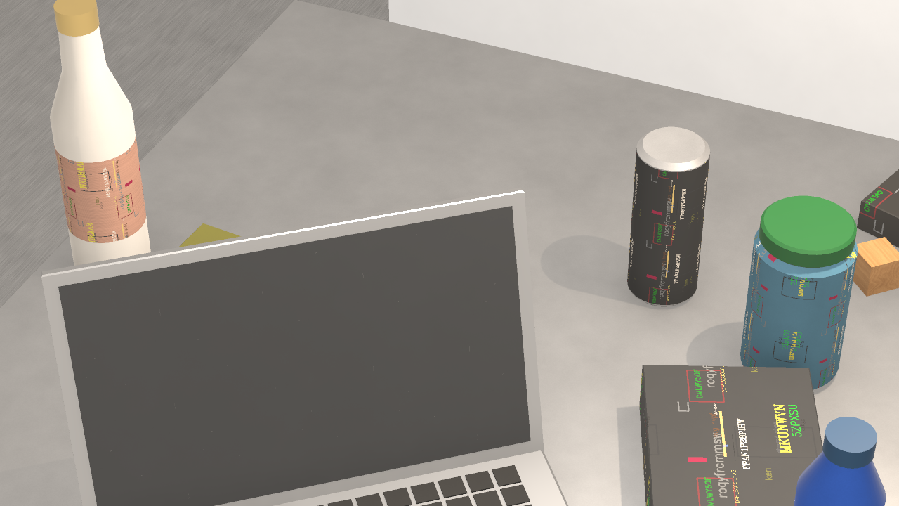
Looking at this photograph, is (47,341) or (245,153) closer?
(47,341)

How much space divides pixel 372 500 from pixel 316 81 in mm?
525

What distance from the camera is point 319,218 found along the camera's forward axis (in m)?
1.54

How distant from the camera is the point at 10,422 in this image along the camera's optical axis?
4.448ft

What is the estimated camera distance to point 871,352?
1.41 m

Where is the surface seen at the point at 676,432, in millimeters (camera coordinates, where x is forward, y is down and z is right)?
(1288, 120, 152)

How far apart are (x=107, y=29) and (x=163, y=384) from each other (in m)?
2.08

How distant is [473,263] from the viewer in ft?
4.11

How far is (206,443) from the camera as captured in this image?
4.088 ft

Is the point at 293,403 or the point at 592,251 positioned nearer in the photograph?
the point at 293,403

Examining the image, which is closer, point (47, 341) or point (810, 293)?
point (810, 293)

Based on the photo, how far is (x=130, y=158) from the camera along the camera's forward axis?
1.42m

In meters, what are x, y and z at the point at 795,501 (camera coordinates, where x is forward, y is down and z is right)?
(1.156, 0.150, 0.208)

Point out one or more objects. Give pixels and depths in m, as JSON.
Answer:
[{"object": "can", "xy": [667, 216], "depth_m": 1.391}, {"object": "block", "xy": [876, 267], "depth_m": 1.443}]

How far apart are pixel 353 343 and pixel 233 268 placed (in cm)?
9.7

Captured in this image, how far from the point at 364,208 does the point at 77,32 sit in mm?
301

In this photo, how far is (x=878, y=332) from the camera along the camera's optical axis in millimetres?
1426

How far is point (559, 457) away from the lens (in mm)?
1326
